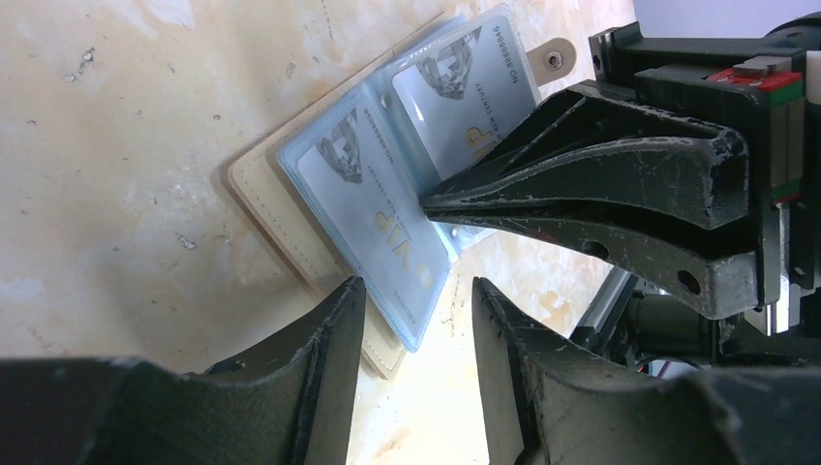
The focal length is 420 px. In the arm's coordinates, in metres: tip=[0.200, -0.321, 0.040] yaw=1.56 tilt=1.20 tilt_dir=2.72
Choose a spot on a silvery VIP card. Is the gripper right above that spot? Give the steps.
Silvery VIP card: pixel (466, 89)
Going straight down, the gripper lands at: (380, 287)
Offset right in the picture ≈ 0.034 m
Offset up in the picture ≈ 0.089 m
Picture right, in the arm's axes = (cos(yaw), sin(yaw)) = (cos(1.56), sin(1.56)) = (0.011, 1.000)
Picture up, in the arm's axes = (-sin(yaw), cos(yaw)) = (-1.000, 0.011)
Move = offset right × picture right + offset up × picture up = 0.034 × (0.011, 1.000) + 0.089 × (-1.000, 0.011) = (-0.089, 0.035) m
Target = tip + move = (0.200, -0.321) + (-0.089, 0.035) = (0.111, -0.286) m
Distance to move = √((-0.089)² + 0.035²) = 0.096 m
Lined up (within 0.02 m)? 0.096 ≥ 0.02, so no
